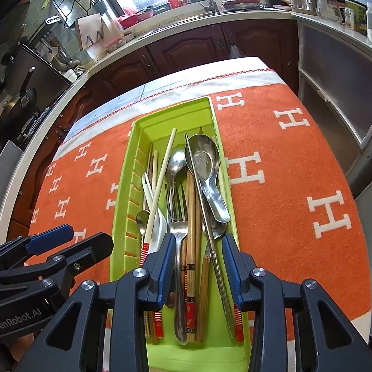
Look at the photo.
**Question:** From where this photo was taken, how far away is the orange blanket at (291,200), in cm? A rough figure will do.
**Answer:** 16 cm

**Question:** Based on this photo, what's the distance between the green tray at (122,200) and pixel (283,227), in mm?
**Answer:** 171 mm

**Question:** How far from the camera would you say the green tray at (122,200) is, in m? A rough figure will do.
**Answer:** 0.18 m

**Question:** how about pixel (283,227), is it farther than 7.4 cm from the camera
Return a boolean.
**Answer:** true

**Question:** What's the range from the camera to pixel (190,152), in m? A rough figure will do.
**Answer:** 0.20 m

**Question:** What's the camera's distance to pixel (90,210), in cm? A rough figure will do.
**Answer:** 26 cm

